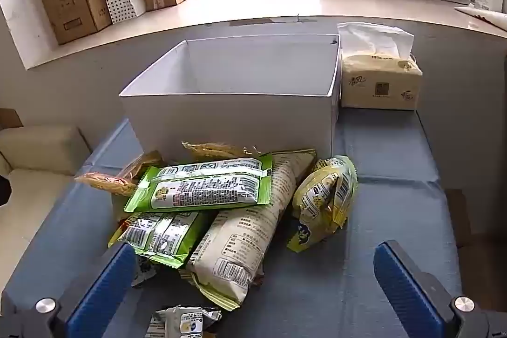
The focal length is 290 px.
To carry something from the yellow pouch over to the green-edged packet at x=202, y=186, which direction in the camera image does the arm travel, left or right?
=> left
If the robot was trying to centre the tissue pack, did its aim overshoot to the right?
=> no
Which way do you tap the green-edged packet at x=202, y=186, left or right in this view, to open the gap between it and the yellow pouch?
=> left
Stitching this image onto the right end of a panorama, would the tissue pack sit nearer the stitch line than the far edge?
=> no
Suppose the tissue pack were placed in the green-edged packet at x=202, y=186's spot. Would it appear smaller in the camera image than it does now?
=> no
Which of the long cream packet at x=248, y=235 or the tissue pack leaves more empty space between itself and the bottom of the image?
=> the tissue pack
